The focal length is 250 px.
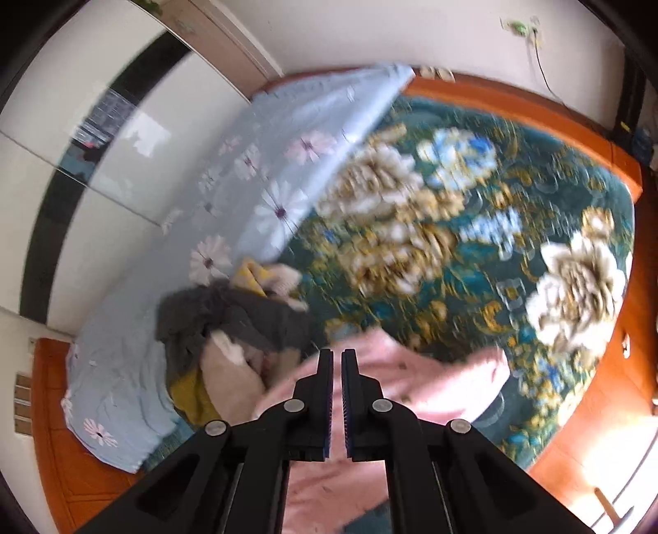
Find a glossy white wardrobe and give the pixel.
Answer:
(136, 164)

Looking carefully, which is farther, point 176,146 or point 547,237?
point 176,146

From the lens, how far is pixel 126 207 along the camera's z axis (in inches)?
38.74

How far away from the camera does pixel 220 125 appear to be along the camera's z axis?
3.520ft

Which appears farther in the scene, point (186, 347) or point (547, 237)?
point (186, 347)

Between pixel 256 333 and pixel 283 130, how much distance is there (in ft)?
2.103

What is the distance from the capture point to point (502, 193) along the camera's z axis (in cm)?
41.6

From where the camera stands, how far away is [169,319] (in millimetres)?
488

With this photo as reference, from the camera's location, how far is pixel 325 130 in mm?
613

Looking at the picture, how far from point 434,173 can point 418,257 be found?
0.205 m

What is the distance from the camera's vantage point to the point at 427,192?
499 millimetres

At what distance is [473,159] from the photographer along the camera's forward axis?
456 mm

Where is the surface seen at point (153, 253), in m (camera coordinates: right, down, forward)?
(-0.798, -0.132, 0.898)

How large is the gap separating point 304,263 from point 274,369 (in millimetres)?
257

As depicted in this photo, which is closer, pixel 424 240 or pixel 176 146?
pixel 424 240

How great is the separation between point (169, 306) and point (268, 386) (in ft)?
0.973

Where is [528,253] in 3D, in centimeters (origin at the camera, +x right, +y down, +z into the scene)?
(36.9, -5.7, 37.0)

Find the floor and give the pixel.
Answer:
[596,464]

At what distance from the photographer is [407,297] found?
1.563ft
